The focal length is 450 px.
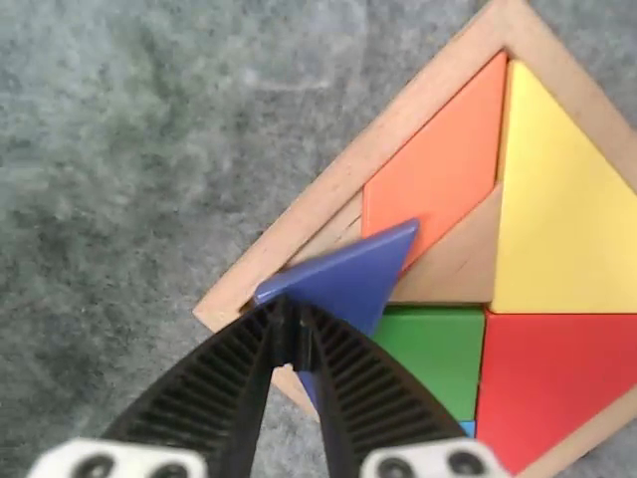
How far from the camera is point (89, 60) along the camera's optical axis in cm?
12.4

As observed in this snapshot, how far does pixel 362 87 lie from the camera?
0.124 m

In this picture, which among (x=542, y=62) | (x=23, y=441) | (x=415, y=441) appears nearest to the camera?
(x=415, y=441)

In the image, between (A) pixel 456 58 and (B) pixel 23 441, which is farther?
(B) pixel 23 441

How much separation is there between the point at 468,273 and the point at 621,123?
0.056 meters

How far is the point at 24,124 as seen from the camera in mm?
129

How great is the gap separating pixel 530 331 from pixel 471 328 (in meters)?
0.017

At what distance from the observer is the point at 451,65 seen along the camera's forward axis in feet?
0.386

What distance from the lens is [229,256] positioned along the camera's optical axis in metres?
0.138

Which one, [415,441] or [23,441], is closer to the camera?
[415,441]

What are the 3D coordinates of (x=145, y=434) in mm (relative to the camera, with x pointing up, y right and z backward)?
(-35, -29, -79)

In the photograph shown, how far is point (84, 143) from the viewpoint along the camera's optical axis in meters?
0.130

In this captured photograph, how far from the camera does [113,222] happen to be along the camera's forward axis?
0.447ft

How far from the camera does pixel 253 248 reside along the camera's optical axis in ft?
0.440

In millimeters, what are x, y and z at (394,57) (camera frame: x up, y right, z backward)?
(47, 22, -122)

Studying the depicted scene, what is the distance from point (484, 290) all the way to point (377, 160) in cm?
4.9

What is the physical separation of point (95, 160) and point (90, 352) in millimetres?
63

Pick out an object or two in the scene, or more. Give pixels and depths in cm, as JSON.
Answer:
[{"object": "square wooden tray", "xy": [328, 190], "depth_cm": 12.7}, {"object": "yellow triangle", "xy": [557, 199], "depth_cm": 12.4}, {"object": "blue triangle", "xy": [349, 274], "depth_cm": 12.6}]
